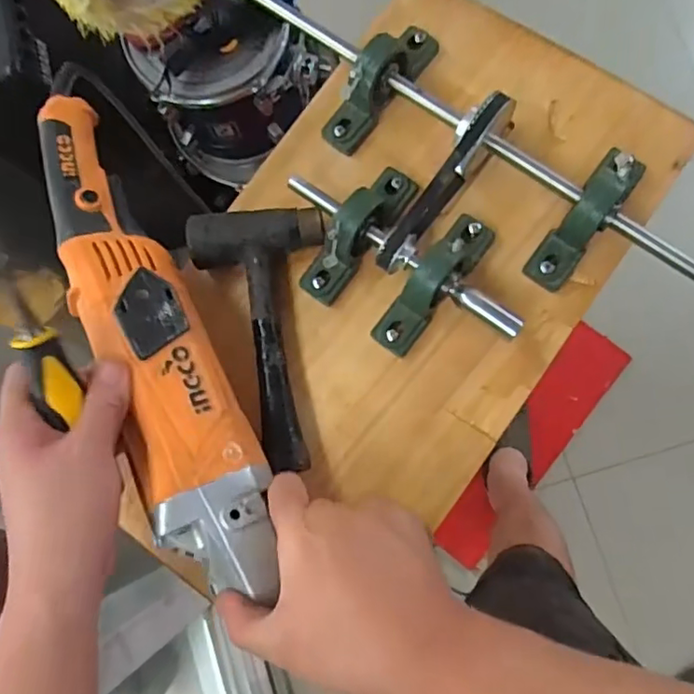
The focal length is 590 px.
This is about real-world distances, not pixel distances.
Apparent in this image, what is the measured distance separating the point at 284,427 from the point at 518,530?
66.3cm

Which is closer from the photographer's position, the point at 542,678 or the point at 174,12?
the point at 542,678

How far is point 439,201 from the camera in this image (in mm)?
483

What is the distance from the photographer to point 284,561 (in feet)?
1.101

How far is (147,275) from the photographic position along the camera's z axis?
41.9 centimetres

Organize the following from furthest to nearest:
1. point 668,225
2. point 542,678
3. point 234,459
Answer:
point 668,225 → point 234,459 → point 542,678

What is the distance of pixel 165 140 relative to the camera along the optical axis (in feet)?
3.796

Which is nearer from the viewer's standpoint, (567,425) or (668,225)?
(567,425)

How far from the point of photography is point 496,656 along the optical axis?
29.1 centimetres

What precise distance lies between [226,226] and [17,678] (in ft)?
1.035

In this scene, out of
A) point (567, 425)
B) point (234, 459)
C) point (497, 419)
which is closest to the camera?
point (234, 459)

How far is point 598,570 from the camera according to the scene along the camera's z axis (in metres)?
1.275

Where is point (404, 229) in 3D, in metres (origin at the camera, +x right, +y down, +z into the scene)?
(0.042, -0.086, 0.431)

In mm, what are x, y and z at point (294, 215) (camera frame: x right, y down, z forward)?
(-41, -102, 460)

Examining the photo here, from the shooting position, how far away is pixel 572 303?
46.0cm

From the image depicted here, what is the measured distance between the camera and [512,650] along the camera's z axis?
291 mm

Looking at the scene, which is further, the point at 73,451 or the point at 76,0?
the point at 76,0

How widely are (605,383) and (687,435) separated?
21.6 centimetres

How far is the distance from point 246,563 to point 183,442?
8.5 centimetres

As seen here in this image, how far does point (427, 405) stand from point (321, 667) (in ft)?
0.684

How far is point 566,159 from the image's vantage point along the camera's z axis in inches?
18.87

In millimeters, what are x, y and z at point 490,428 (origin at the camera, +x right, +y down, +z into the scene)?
(109, 62, 452)

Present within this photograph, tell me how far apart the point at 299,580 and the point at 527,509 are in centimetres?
75.7
